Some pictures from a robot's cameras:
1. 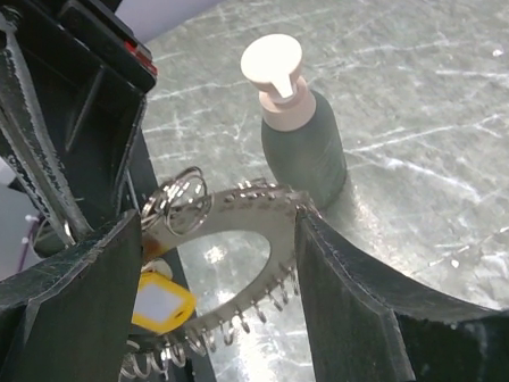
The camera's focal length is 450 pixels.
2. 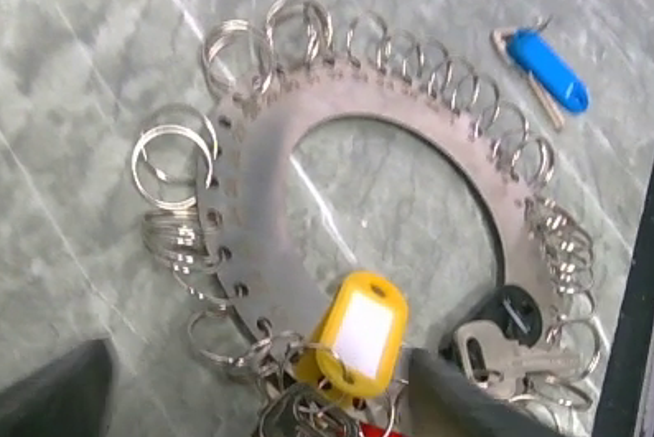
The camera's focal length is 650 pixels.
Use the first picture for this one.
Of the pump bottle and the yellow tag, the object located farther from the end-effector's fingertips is the pump bottle.
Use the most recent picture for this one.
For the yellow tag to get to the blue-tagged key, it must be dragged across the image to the right.
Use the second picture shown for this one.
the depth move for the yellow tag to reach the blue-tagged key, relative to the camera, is farther
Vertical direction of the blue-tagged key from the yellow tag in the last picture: up
